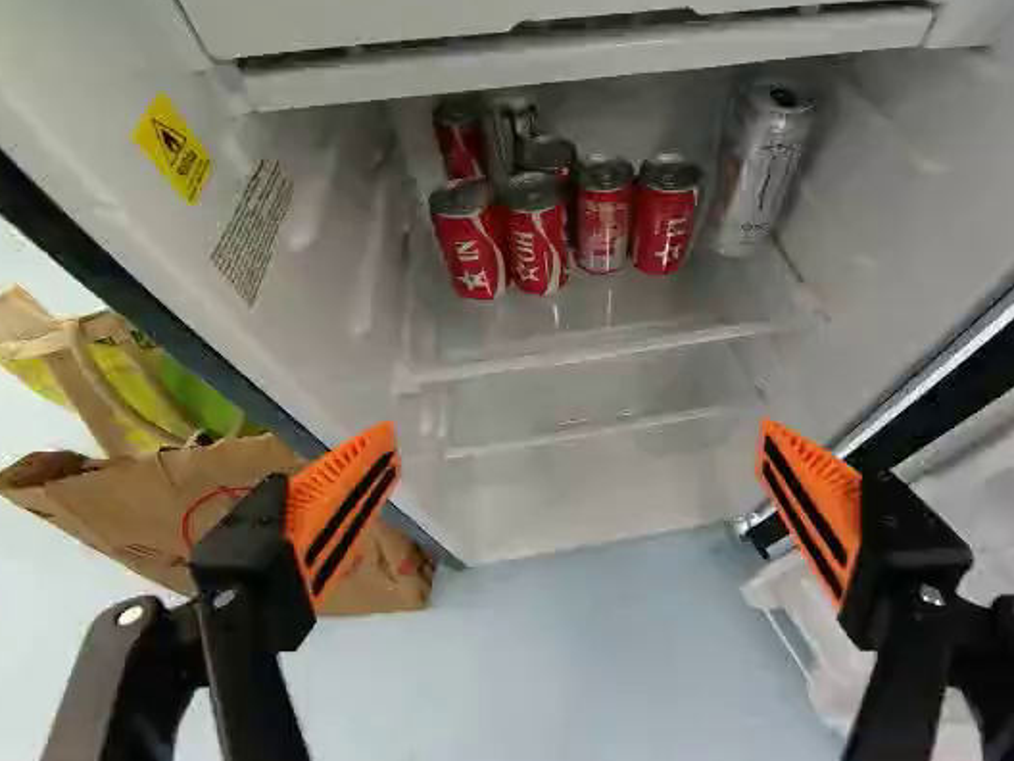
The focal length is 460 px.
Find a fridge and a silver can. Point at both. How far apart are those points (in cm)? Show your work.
Fridge: at (279, 10), depth ≈ 17.0 cm
Silver can: at (771, 116), depth ≈ 35.8 cm
Difference across the image ≈ 27.0 cm
Depth difference = 35.8 − 17.0 = 18.8 cm
Straight-line distance = √(difference across the image² + depth difference²) = √(27.0² + 18.8²) = 32.9 cm
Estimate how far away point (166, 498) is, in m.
0.451
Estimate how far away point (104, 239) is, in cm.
15.0
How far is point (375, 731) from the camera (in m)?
0.537
